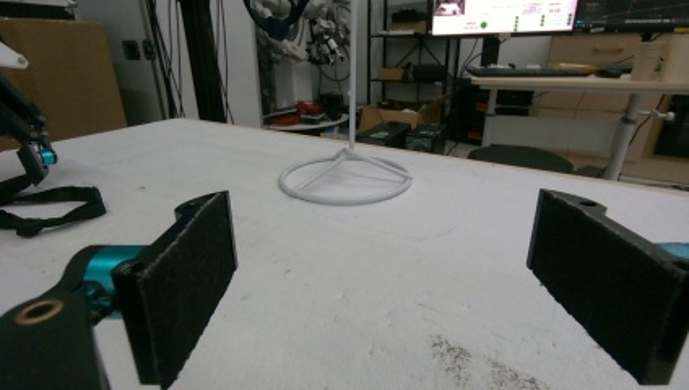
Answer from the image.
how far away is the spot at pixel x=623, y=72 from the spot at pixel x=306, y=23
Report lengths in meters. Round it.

They're about 2.51 meters apart.

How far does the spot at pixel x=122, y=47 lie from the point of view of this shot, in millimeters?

I'd say 2143 millimeters.

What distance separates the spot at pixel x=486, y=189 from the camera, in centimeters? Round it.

Roughly 35 centimeters.

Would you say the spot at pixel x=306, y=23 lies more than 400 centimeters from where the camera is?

no

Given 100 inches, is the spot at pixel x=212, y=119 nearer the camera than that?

yes

